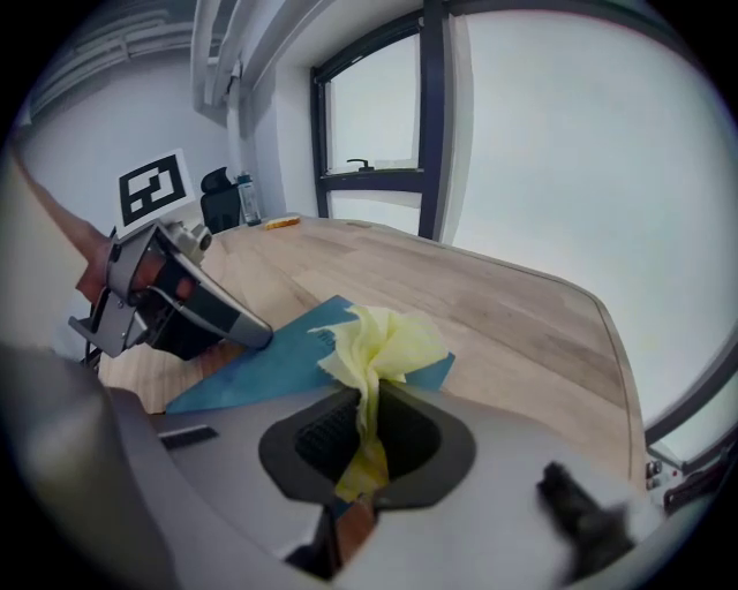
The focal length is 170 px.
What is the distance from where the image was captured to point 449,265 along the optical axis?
299mm

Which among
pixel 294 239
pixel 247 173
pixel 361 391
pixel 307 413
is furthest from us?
pixel 247 173

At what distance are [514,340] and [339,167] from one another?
136.3 centimetres

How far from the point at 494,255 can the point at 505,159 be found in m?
0.388

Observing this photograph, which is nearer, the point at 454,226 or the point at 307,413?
the point at 307,413

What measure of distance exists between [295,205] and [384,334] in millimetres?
1353

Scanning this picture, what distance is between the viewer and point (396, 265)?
0.974ft

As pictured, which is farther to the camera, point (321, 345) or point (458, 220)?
point (458, 220)

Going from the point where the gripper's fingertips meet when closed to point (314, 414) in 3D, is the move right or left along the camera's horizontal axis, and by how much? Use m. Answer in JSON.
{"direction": "left", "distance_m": 0.017}

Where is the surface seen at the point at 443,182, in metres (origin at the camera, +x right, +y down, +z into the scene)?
(0.287, -0.458, 0.605)

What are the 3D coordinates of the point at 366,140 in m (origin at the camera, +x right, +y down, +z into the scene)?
(-0.037, -0.905, 0.814)

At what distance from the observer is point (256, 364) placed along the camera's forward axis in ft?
0.421

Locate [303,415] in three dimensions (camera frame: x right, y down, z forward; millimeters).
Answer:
(-28, 50, 61)

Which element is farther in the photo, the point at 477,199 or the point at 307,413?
the point at 477,199

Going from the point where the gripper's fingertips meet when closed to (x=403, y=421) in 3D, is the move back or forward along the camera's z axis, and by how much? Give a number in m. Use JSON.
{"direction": "back", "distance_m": 0.031}

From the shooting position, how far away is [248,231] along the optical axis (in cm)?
63.5

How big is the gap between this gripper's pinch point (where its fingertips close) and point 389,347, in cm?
2.8

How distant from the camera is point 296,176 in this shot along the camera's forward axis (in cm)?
103.5

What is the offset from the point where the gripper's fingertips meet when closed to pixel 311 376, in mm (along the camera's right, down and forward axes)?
(-40, 10, 17)

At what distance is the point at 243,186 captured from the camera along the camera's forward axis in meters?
0.610

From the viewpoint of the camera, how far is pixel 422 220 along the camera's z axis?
718 millimetres

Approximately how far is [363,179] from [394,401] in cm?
108.6

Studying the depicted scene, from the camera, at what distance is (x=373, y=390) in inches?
3.69

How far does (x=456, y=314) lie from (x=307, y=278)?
0.728ft

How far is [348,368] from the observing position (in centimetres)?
9.6

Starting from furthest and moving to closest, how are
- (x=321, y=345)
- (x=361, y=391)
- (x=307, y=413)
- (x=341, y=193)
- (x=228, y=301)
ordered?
(x=341, y=193)
(x=321, y=345)
(x=228, y=301)
(x=361, y=391)
(x=307, y=413)

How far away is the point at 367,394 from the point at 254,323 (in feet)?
0.357
